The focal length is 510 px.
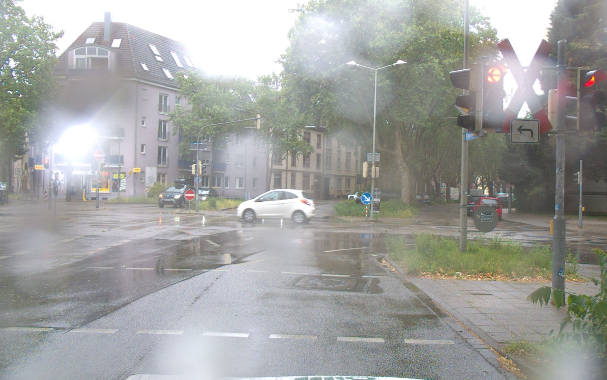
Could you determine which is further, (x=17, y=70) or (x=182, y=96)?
(x=182, y=96)

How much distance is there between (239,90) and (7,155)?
27779mm

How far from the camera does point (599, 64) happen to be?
672cm

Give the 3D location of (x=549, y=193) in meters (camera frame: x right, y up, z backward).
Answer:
(20.31, -0.51, -42.91)

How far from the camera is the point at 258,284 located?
7.92m

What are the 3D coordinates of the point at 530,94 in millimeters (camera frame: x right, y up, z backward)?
(3051, 1211, -7020)

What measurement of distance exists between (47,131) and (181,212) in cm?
1581

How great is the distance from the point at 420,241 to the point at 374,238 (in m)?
16.6

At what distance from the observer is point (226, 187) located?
6549 cm

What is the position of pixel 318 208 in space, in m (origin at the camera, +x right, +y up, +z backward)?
(0.42, -0.90, -22.54)

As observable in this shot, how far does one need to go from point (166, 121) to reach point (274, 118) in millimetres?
13534

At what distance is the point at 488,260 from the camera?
10.3 m

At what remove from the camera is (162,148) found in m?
56.1

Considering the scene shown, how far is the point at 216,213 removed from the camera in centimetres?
3232

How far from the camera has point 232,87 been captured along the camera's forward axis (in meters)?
55.3

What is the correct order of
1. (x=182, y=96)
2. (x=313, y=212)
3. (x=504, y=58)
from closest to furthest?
(x=504, y=58), (x=313, y=212), (x=182, y=96)

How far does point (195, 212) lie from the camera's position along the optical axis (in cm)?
2975

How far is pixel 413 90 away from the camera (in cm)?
3700

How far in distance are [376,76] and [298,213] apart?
11125mm

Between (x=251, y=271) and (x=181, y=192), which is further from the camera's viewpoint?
(x=181, y=192)

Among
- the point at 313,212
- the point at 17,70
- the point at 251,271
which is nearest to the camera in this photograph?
the point at 251,271

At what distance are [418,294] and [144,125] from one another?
5065 cm
